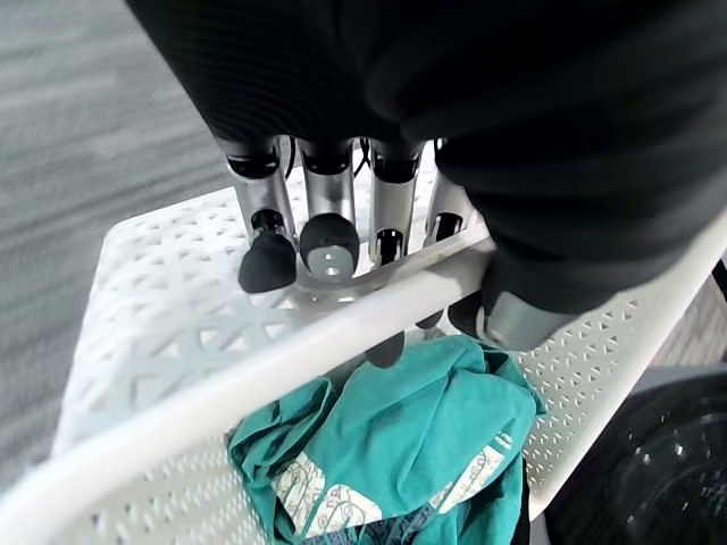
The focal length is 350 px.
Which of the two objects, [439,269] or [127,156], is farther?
[127,156]

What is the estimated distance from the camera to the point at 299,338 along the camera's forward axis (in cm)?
8.4

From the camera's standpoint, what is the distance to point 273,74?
62mm

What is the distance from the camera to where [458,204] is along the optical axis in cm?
11.8

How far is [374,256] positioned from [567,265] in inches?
3.22

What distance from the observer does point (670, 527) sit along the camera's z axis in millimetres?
366

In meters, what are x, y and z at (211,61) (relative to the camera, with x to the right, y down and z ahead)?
(-0.027, -0.039, 0.060)

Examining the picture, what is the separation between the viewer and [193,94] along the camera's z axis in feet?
0.226

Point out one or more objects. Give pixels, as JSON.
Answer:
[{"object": "teal cloth", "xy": [399, 454]}]

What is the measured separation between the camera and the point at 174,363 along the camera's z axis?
0.094 metres

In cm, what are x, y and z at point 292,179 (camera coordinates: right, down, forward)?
(-4.2, -6.3, 19.3)

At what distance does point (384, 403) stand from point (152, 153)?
1.950 feet

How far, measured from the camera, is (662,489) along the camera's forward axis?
40.1 centimetres

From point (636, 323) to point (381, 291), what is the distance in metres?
0.192

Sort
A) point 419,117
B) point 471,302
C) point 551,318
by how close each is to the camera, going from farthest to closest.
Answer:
1. point 471,302
2. point 551,318
3. point 419,117

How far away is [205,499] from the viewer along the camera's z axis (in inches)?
7.01

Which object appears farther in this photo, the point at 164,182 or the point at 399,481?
the point at 164,182

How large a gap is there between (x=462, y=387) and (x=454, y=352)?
0.026m
